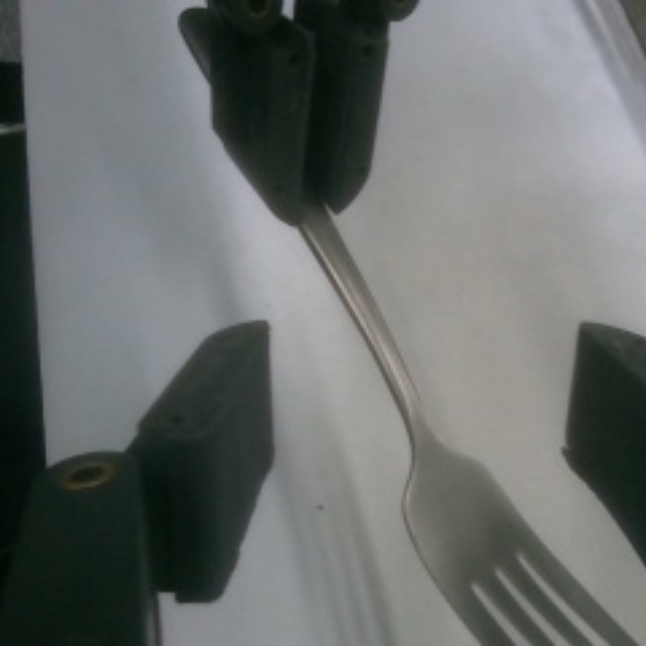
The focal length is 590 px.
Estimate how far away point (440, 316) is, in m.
0.198
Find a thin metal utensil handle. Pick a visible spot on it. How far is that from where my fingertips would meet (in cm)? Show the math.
Where the fingertips would meet: pixel (414, 358), depth ≈ 11.2 cm
Thin metal utensil handle: pixel (318, 230), depth ≈ 13.7 cm
Forward = object depth − fingertip depth = 13.7 − 11.2 = 2.5 cm
Right of the fingertips ≈ -2.0 cm
Down from the fingertips ≈ -2.8 cm
Distance = √(forward² + right² + down²) = √(2.5² + (-2.0)² + (-2.8)²) = 4.3 cm
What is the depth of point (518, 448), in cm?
18.7
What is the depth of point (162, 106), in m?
0.205
